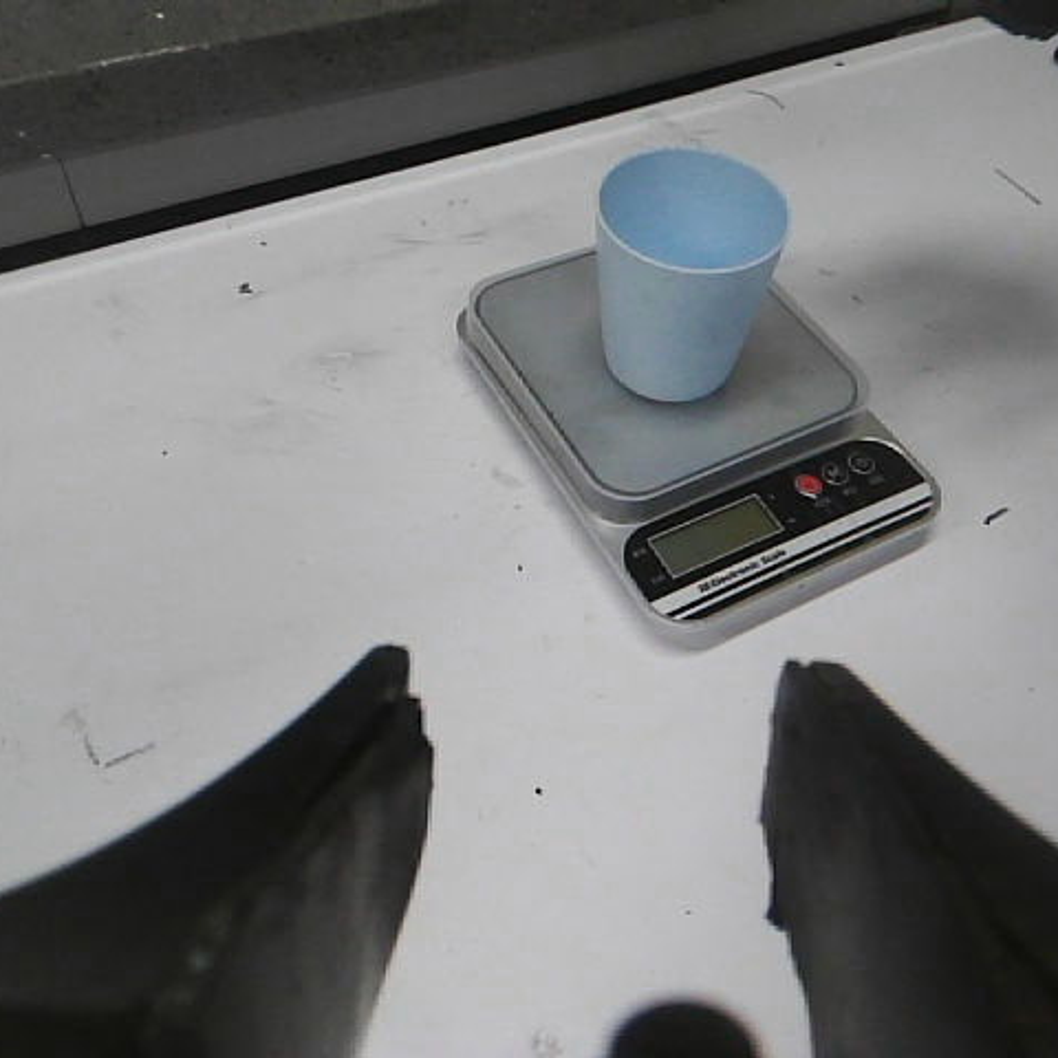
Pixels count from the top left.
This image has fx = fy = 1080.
Q1. To set a cup down as far from the cup as possible, which side of the image should it go on, left or right?
A1. left

Q2. If this image were projected onto a see-through screen, is the cup on the right or left for viewers on the projector's side?
A2. right

